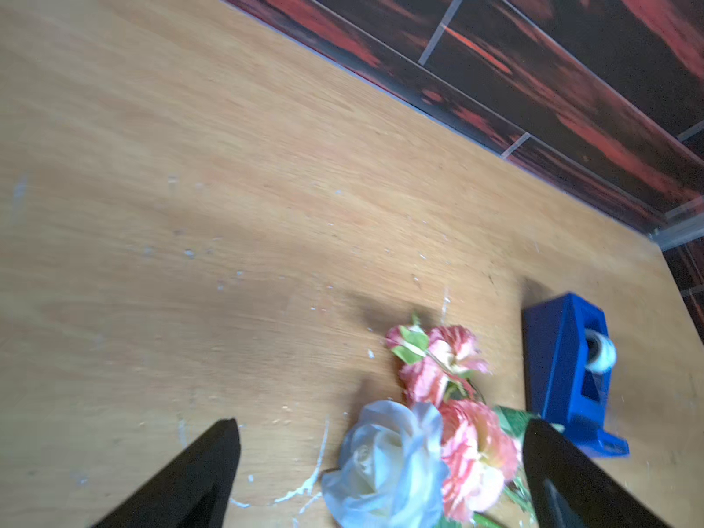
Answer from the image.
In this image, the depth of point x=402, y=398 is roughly 25.6 cm.
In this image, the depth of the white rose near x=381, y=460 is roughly 18.4 cm.
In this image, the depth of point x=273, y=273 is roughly 25.7 cm.
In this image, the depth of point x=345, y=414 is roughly 23.4 cm.
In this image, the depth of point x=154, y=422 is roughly 19.0 cm.
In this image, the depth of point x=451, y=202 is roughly 39.7 cm.
